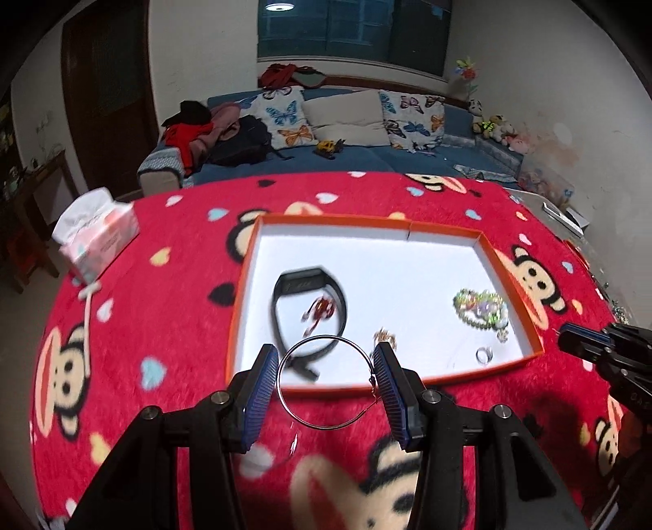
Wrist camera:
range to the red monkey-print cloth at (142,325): 21 cm.
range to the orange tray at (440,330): 23 cm.
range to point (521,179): 136 cm.
